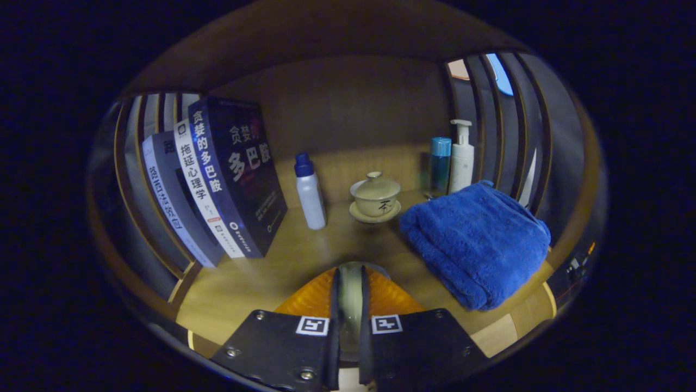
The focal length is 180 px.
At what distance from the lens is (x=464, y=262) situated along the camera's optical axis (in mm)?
130

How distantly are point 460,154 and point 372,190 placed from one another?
0.18 meters

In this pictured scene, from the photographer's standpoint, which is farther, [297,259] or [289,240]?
[289,240]

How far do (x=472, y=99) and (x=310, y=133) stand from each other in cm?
32.8

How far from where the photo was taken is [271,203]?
293 millimetres

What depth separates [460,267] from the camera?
0.435 feet

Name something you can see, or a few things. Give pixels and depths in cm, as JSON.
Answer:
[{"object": "white pump bottle", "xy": [462, 158], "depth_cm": 26.7}, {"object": "blue-capped bottle", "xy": [439, 165], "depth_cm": 28.2}, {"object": "small white bottle", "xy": [309, 190], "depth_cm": 25.1}, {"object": "folded blue towel", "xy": [478, 242], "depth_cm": 14.2}, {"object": "wooden countertop", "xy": [304, 255], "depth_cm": 23.7}, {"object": "lidded teacup", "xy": [374, 197], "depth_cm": 25.2}]

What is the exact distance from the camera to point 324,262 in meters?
0.22

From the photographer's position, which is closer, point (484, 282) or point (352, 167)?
point (484, 282)

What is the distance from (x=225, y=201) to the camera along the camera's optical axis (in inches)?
7.11

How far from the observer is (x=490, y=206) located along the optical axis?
0.19 metres

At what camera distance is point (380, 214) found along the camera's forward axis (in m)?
0.27

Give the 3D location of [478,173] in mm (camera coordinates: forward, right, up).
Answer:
(279, 246, 66)

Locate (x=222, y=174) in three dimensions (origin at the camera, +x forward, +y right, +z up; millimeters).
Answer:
(164, -151, 38)

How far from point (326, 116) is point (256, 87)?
0.544 feet

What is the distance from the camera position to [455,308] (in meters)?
0.13

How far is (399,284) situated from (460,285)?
0.235 ft
